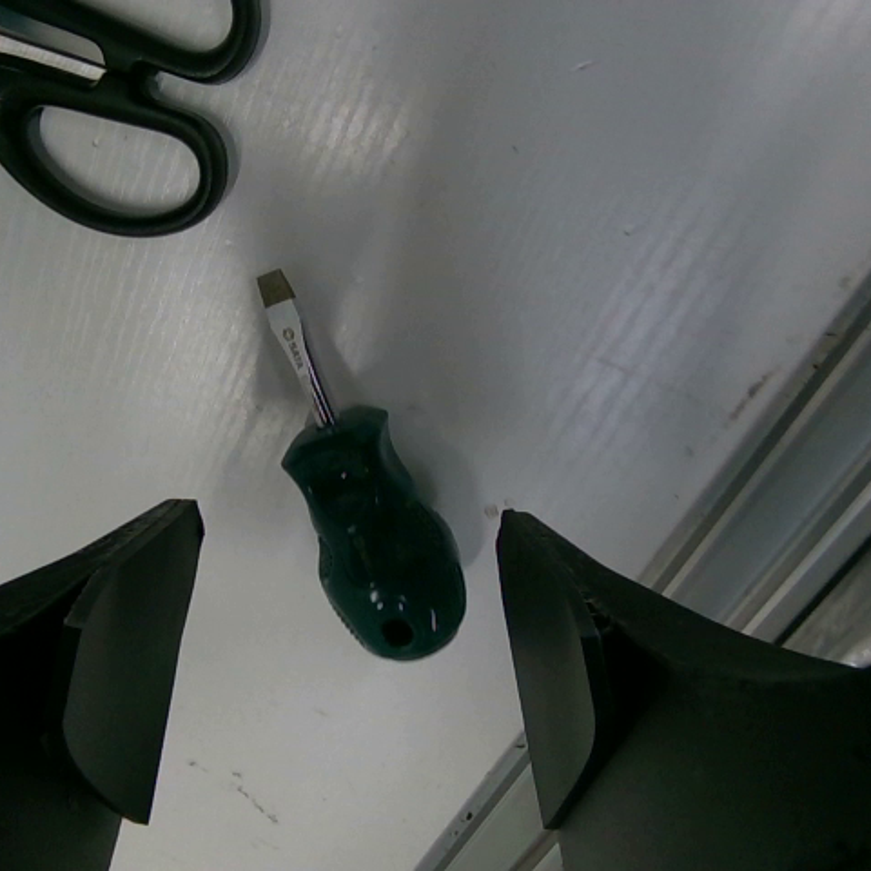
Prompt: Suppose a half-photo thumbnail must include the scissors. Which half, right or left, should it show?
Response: left

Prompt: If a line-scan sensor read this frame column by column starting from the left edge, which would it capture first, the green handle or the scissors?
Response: the scissors

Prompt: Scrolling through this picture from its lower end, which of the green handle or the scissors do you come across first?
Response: the green handle

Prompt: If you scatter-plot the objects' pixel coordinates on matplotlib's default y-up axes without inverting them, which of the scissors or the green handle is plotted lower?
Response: the scissors

